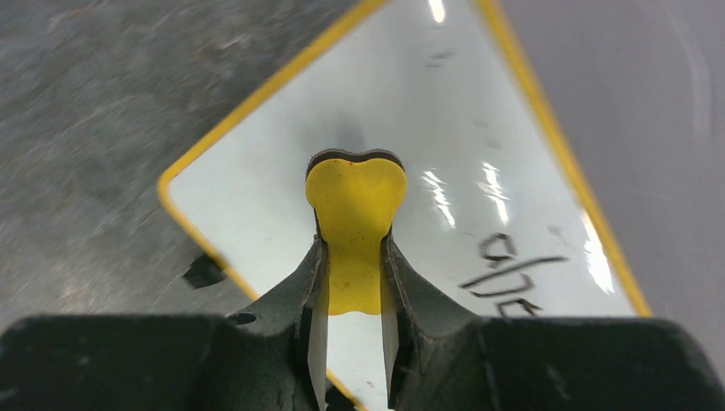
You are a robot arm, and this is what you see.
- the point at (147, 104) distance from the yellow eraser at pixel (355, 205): 18.7 cm
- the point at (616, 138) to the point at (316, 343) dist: 22.7 cm
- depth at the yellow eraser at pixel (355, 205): 13.6 cm
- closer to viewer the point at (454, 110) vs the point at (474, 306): The point at (454, 110)
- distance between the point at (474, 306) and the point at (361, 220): 10.3 cm
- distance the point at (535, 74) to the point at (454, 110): 14.7 cm
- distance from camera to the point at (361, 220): 13.8 cm
